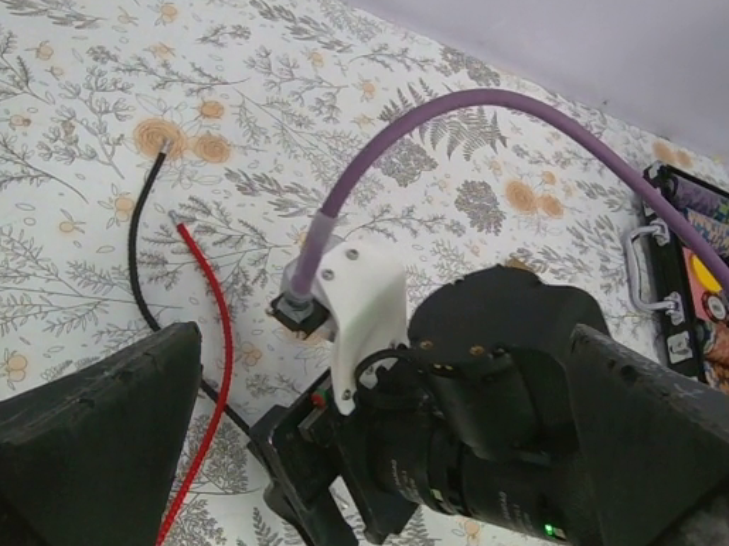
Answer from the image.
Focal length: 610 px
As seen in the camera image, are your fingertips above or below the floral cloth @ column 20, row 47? In the camera image, the fingertips are below the floral cloth @ column 20, row 47.
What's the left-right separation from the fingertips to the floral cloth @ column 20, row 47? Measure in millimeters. Best guess: 275 mm to the left.
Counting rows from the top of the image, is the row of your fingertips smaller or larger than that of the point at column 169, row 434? The row number is smaller for the fingertips.
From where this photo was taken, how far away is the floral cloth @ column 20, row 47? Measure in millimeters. It's about 454 mm away.
